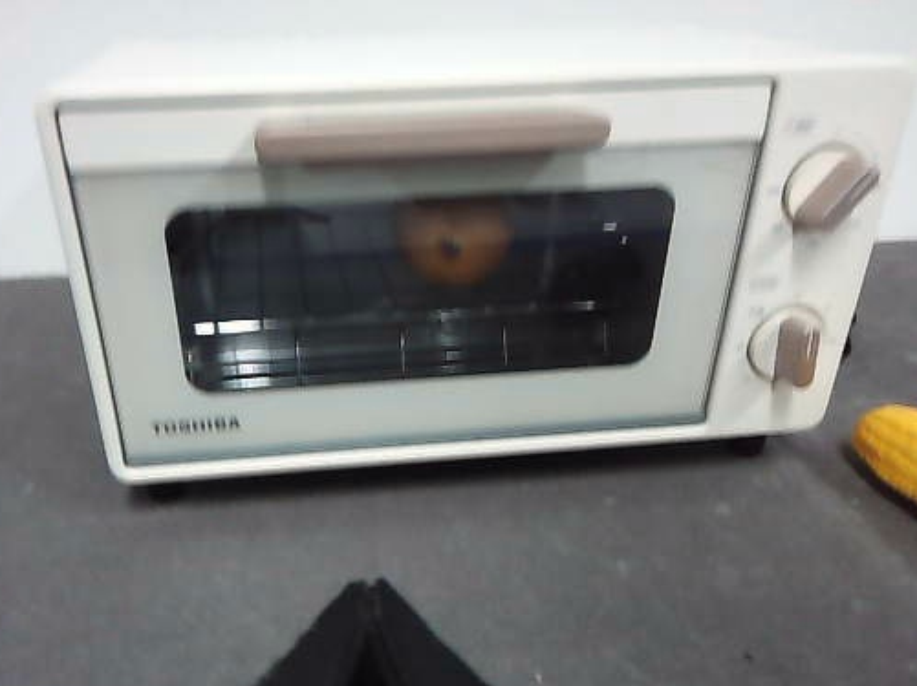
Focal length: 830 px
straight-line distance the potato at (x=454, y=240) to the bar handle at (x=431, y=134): 2.3 in.
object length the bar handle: 5.3 in.
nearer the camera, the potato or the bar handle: The bar handle.
